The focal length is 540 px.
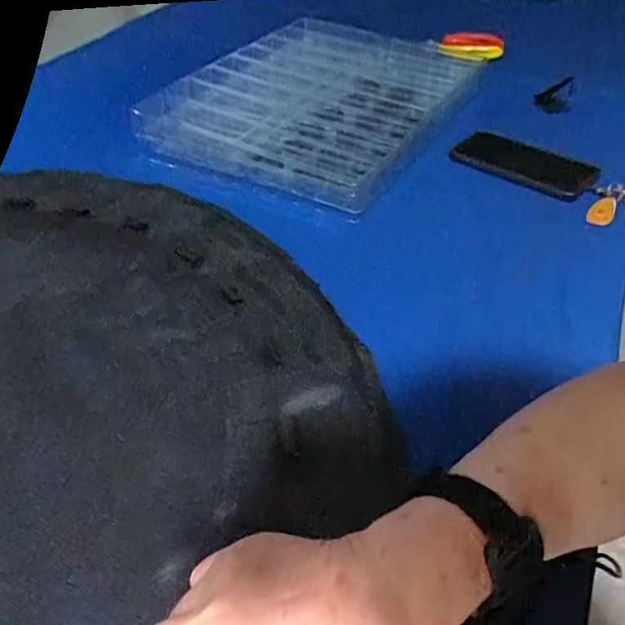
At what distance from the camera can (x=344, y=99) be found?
29.23 inches

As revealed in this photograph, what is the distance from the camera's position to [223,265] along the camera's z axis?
529 millimetres

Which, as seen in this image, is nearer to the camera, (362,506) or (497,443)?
(497,443)

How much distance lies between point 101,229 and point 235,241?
16.0cm

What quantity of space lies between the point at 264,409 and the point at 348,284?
32.0 centimetres

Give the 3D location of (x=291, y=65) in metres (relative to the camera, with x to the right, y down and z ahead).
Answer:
(-0.034, -0.387, 0.846)

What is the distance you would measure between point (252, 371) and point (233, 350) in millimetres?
30

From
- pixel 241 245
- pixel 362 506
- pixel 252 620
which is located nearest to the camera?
pixel 252 620

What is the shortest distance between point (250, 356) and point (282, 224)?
0.258 metres

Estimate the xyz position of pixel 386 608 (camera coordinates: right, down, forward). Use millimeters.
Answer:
(32, 127, 232)

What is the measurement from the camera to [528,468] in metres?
0.286

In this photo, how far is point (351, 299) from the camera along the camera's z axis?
724 mm

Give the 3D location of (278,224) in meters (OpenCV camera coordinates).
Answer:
(-0.042, -0.109, 0.668)

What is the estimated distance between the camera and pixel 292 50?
2.777 feet

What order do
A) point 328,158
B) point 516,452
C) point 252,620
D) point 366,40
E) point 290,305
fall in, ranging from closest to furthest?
point 252,620 → point 516,452 → point 290,305 → point 328,158 → point 366,40

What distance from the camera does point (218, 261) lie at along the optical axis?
536 millimetres

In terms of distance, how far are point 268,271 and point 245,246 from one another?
0.176 ft

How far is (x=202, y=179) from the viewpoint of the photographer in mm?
685

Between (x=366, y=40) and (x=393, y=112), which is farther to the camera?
(x=366, y=40)

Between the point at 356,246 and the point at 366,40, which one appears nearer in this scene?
the point at 356,246

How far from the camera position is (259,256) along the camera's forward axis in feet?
1.754

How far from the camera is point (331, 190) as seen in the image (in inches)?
23.38
